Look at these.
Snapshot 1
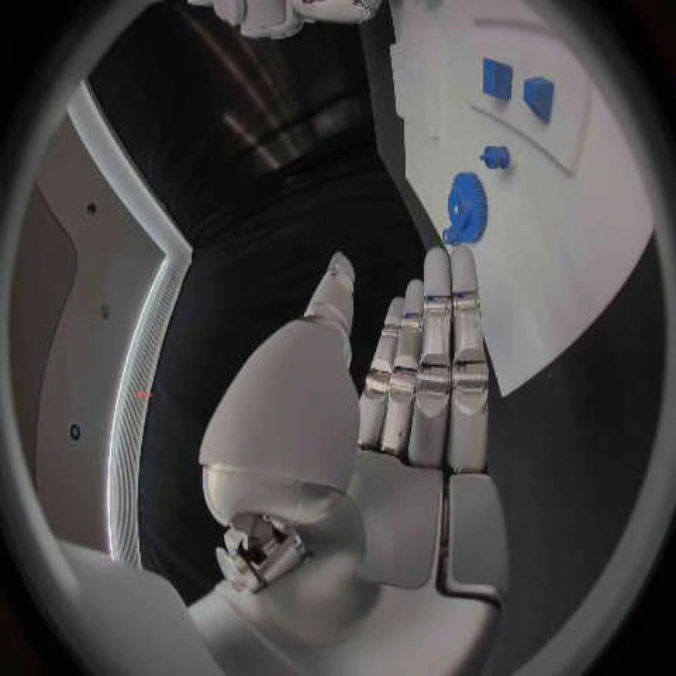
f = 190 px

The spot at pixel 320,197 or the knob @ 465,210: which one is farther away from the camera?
The spot at pixel 320,197.
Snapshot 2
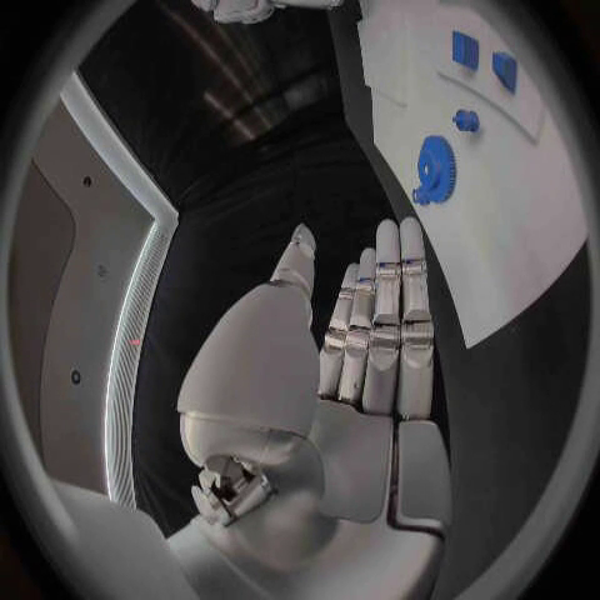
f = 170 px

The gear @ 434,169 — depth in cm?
Around 12.1 cm.
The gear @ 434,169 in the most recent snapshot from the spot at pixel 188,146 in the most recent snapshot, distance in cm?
Around 170.9 cm.
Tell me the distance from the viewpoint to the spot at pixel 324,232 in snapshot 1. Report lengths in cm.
Around 98.9 cm.
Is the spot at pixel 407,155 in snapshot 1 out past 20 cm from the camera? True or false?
True.
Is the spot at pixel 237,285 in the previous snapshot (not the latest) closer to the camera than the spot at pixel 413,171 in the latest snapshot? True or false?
False.
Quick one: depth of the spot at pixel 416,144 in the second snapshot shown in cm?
Around 15.7 cm.
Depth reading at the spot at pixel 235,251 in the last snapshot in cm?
Around 101.1 cm.
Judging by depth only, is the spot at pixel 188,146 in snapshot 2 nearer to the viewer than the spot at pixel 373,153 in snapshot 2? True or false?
False.
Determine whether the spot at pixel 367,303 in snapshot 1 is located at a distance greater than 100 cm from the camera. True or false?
False.
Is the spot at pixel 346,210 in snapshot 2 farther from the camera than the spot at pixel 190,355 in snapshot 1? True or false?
False.
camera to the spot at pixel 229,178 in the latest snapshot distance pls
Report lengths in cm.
Around 132.8 cm.
